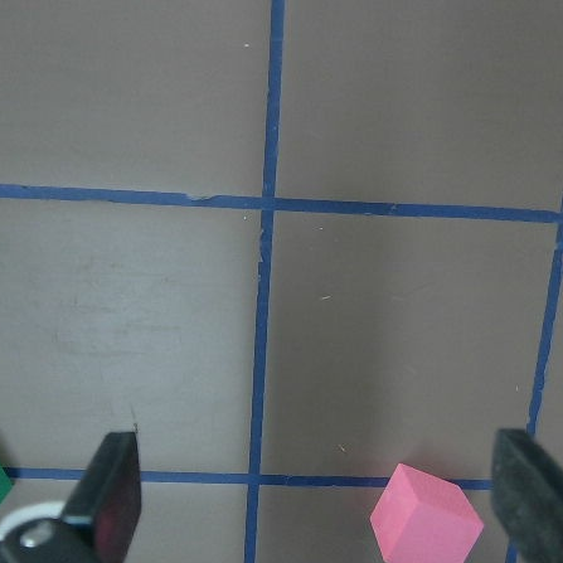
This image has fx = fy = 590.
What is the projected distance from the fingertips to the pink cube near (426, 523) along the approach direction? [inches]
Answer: The pink cube near (426, 523) is 10.4 inches ahead.
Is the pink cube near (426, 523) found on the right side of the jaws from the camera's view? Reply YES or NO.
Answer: YES.
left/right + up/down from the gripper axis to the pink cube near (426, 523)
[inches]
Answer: The gripper should go 4.0 inches right and 7.5 inches down.
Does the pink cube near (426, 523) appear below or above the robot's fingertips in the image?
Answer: In the image, the pink cube near (426, 523) is below the robot's fingertips.
